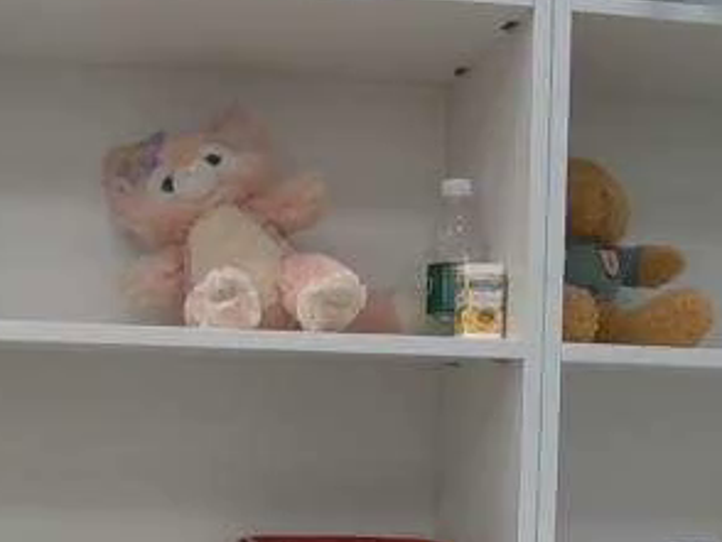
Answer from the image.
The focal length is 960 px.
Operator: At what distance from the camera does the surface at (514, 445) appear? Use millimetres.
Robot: ~977 mm
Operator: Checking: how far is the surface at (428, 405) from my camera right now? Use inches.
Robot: ~47.0 in
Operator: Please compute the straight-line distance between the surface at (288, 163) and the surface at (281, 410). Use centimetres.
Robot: ~29.8 cm
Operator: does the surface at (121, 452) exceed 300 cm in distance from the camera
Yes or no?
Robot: no
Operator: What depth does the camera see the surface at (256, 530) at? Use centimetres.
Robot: ~111.8 cm
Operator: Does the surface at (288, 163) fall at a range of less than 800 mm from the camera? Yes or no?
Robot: no
